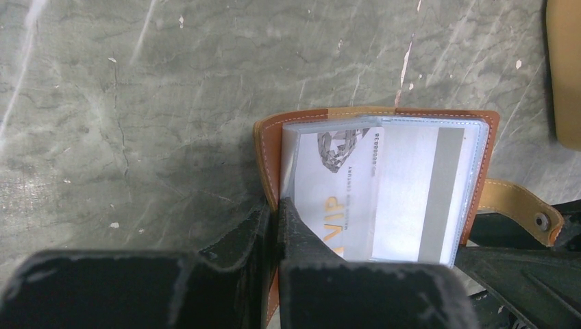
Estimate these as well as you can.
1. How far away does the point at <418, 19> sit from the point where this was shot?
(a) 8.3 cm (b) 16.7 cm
b
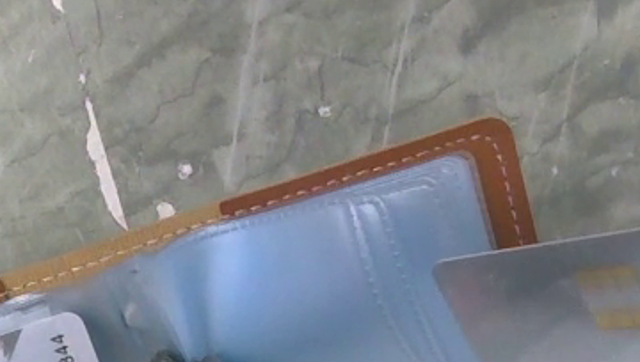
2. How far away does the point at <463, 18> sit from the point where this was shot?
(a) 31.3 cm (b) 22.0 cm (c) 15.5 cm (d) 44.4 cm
c
